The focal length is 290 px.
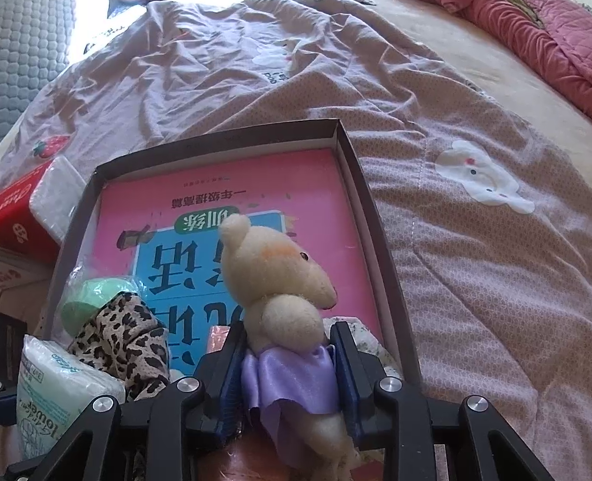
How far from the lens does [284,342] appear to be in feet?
0.29

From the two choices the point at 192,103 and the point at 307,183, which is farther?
the point at 192,103

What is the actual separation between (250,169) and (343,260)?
0.354ft

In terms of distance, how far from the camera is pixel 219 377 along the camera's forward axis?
0.251 ft

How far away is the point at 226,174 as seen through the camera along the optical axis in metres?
0.23

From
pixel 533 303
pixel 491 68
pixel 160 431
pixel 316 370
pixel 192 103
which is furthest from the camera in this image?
pixel 491 68

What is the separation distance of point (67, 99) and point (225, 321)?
0.59 m

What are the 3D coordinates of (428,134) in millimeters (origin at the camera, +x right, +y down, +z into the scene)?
(126, -103, 247)

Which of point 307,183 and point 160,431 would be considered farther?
point 307,183

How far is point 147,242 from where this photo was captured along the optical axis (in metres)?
0.20

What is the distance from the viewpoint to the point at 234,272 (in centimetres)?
10.5

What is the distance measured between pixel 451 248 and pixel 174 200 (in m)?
0.21

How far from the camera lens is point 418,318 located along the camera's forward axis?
6.40 inches

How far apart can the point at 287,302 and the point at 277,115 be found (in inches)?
8.45

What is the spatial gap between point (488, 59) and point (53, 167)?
2.175 feet

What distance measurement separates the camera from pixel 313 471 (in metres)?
0.08

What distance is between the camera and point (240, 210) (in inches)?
8.32

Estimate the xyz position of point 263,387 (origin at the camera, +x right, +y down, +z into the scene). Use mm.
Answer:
(-10, 44, 79)

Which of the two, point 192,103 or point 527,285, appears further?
point 192,103

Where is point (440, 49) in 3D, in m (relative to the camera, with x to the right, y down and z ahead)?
(0.255, -0.343, 0.389)

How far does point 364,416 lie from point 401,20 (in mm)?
711

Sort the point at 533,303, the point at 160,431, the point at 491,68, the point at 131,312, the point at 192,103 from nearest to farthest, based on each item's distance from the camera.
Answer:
1. the point at 160,431
2. the point at 131,312
3. the point at 533,303
4. the point at 192,103
5. the point at 491,68

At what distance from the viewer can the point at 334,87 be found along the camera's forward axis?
27.6 centimetres
